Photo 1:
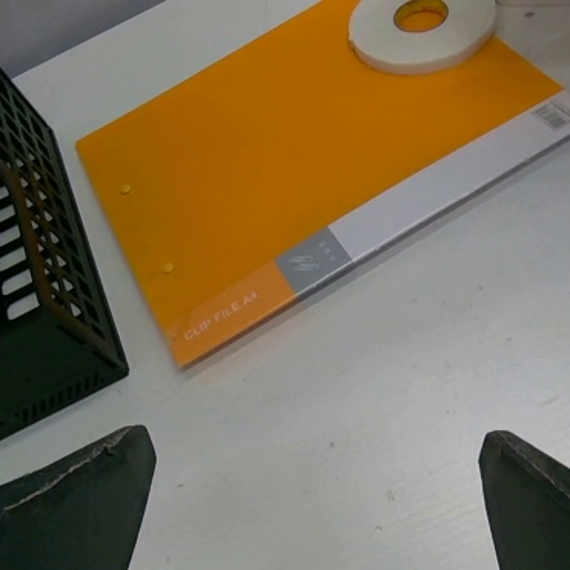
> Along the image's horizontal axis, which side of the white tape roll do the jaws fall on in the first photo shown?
left
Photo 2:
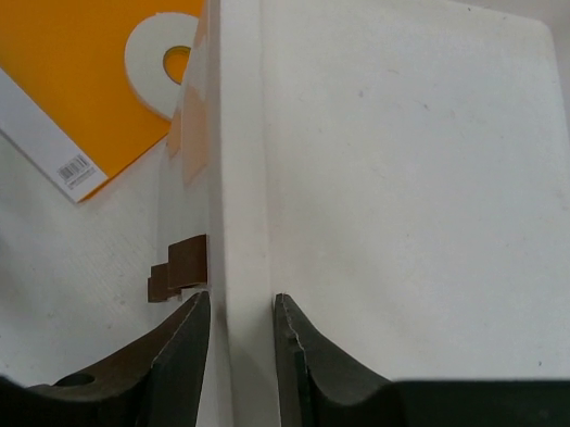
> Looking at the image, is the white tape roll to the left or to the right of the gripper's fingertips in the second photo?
left
